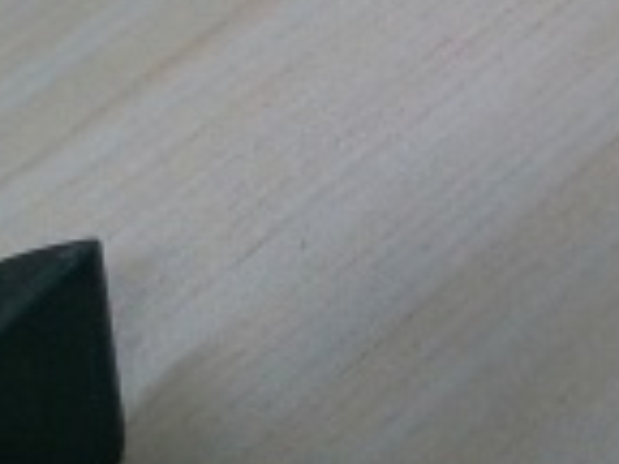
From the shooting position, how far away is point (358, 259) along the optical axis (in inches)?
4.31

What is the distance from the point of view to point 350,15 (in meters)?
0.124

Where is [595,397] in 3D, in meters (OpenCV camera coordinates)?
(0.031, 0.018, 0.098)

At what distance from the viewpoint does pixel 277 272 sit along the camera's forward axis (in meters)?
0.111

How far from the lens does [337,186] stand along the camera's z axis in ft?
0.374

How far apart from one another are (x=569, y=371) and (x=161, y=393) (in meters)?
0.045

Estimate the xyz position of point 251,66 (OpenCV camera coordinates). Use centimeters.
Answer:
(-0.7, -2.1, 12.3)

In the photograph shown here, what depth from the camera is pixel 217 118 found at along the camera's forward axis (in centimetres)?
12.1

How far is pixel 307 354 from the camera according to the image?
0.347ft

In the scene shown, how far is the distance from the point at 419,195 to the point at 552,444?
33 mm

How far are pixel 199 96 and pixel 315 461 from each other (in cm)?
4.9

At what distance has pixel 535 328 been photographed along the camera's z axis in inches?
4.03

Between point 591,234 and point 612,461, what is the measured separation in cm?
2.7

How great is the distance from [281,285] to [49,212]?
0.098 feet

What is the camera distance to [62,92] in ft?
0.412

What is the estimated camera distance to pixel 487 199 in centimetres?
11.0

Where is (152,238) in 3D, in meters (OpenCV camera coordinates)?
(-0.018, 0.001, 0.115)
